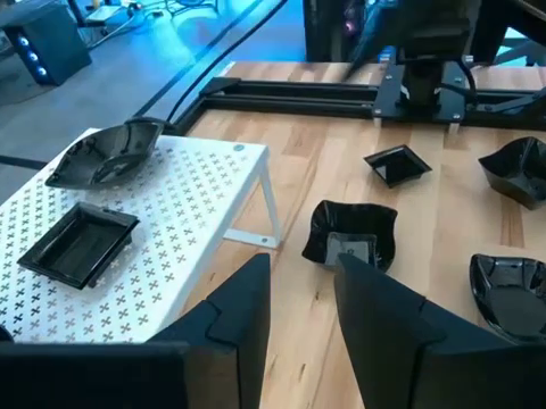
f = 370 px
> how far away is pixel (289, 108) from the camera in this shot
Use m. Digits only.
0.623
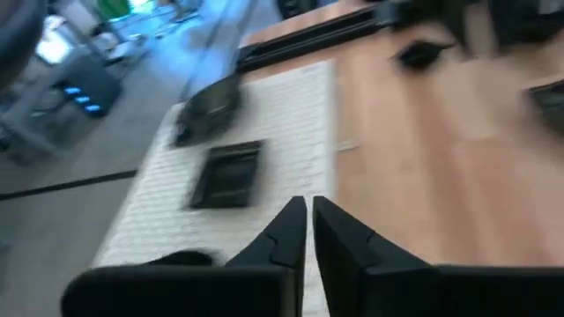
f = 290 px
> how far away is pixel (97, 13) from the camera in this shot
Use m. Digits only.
4.021
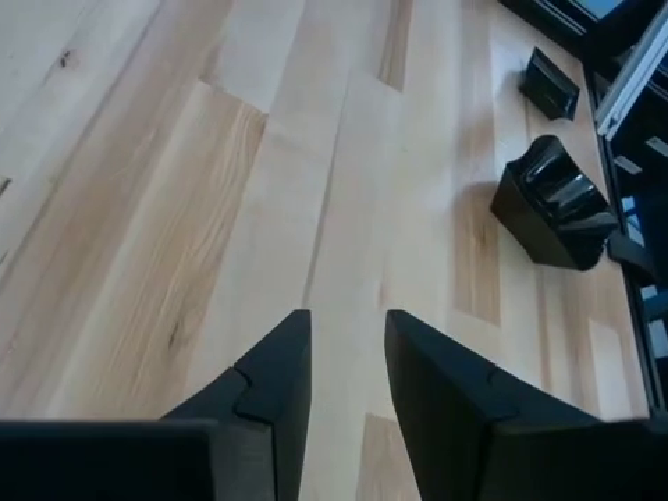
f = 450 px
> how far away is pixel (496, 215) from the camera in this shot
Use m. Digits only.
0.329
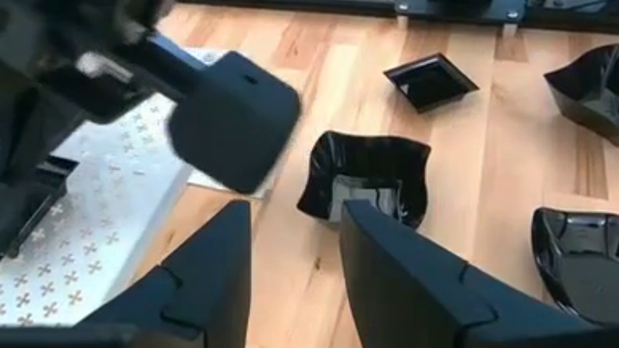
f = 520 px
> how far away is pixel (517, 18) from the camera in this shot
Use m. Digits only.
0.526
